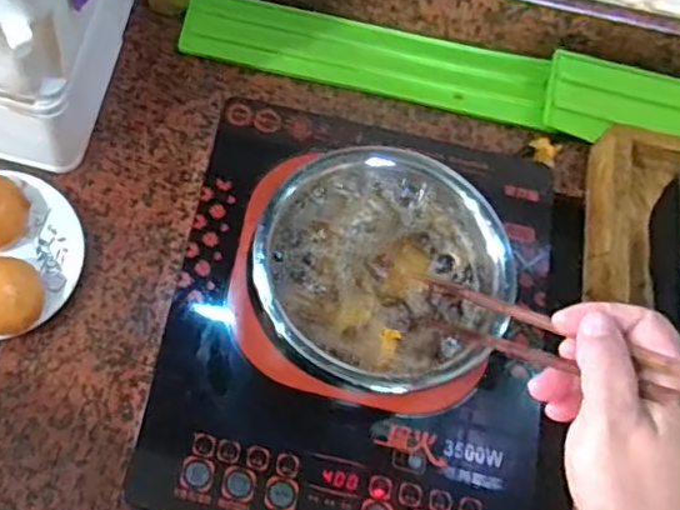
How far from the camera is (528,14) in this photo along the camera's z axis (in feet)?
2.43

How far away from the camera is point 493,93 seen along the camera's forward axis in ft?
2.47

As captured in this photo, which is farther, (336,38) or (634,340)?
(336,38)

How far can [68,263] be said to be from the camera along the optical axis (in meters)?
0.58

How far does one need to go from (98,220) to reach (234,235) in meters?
0.13

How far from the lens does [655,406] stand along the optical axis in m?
0.34

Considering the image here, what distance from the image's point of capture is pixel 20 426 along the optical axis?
0.53 metres

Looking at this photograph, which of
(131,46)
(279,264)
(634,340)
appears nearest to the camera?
(634,340)

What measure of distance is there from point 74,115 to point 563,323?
1.488 ft

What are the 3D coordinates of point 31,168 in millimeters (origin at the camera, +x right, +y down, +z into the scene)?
(-289, -82, 614)

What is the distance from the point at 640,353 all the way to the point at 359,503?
0.28 m

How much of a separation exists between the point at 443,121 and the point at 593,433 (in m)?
0.45

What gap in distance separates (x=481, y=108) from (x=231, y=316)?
1.122 ft

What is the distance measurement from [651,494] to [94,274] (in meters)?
0.45

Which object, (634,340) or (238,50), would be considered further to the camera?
(238,50)

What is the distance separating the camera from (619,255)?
2.213 feet

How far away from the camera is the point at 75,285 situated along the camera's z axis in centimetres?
57.6

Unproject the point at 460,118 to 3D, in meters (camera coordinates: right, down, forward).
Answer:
(0.114, -0.137, 0.749)

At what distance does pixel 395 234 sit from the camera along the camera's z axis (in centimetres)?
59.4

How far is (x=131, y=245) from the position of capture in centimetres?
61.3

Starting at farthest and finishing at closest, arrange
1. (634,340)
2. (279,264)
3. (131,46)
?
(131,46), (279,264), (634,340)

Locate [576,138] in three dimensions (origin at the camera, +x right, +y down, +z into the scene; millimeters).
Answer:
(223, -113, 751)
